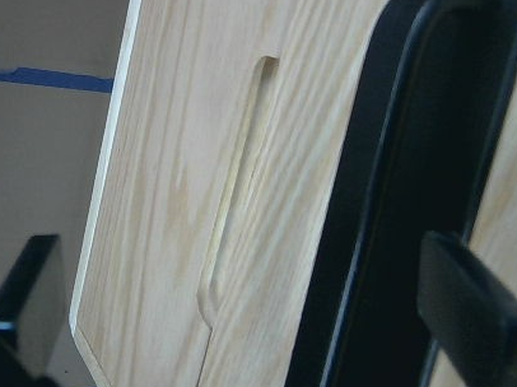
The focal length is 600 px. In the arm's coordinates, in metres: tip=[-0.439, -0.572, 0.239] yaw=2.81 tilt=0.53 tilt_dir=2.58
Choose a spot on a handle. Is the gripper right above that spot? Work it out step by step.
Handle: pixel (443, 56)
Spot straight below the gripper: (30, 69)
Error right in the image: about 0.045 m
Error up in the image: about 0.051 m
Image right, in the arm's axes = (cos(yaw), sin(yaw)) = (cos(2.81), sin(2.81)) = (-0.946, 0.326)
Image up, in the arm's axes = (-sin(yaw), cos(yaw)) = (-0.326, -0.946)
Move = error right * image right + error up * image up = 0.045 * (-0.946, 0.326) + 0.051 * (-0.326, -0.946) = (-0.059, -0.034) m
New position = tip + move = (-0.439, -0.572) + (-0.059, -0.034) = (-0.498, -0.606) m
Length of the move = sqrt((-0.059)^2 + (-0.034)^2) = 0.068 m
Lined up (within 0.02 m)? 0.068 >= 0.02, so no
